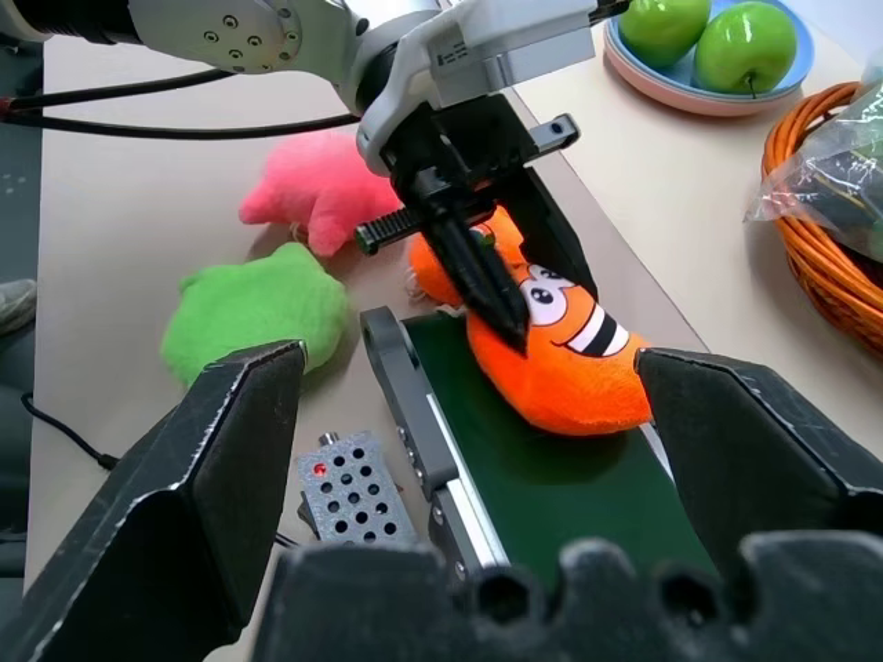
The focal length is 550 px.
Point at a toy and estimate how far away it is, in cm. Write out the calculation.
Position in the image: (278, 297)
Edges: (170, 323), (347, 300)
Size in pixels = √((347 - 170)² + (323 - 300)²) = 178 px
Physical size ≈ 9.4 cm
Depth = focal length × physical size / size in pixels = 550 × 9.4 / 178 = 29.0 cm
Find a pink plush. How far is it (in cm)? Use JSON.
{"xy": [320, 186], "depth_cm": 33.5}
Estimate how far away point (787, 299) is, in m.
0.382
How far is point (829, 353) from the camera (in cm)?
35.6
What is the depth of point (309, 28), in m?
0.247
